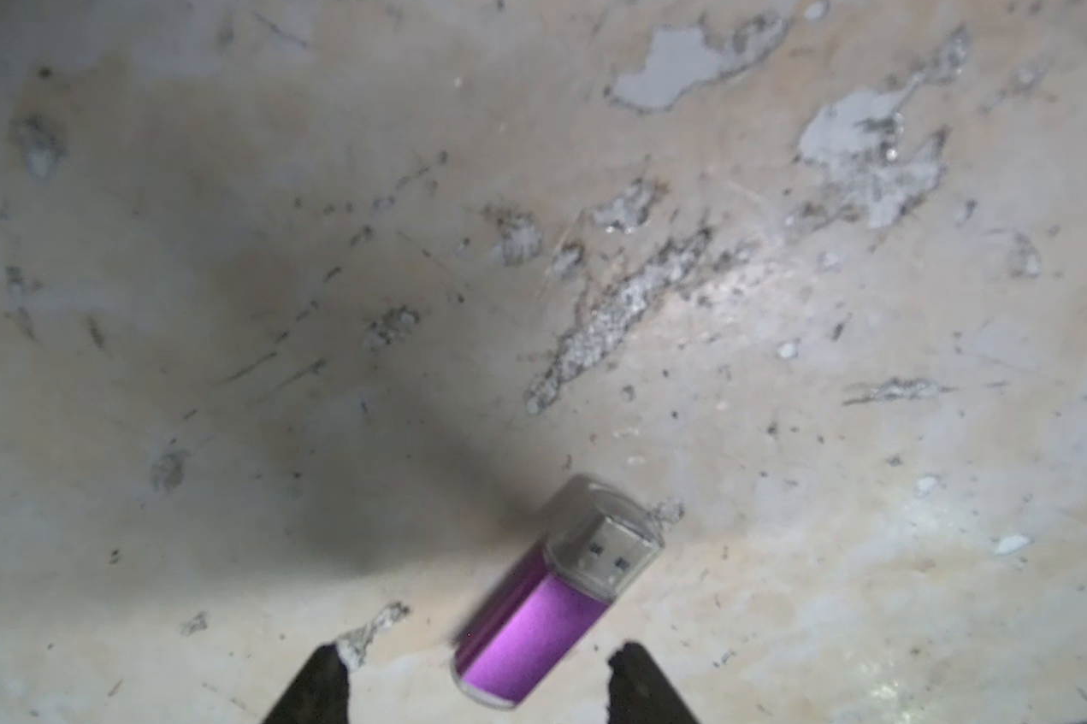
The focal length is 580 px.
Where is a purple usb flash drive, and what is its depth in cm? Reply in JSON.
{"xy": [575, 573], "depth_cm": 10.8}
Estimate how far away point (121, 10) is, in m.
0.07
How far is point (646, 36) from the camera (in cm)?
7.7
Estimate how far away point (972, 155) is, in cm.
8.6
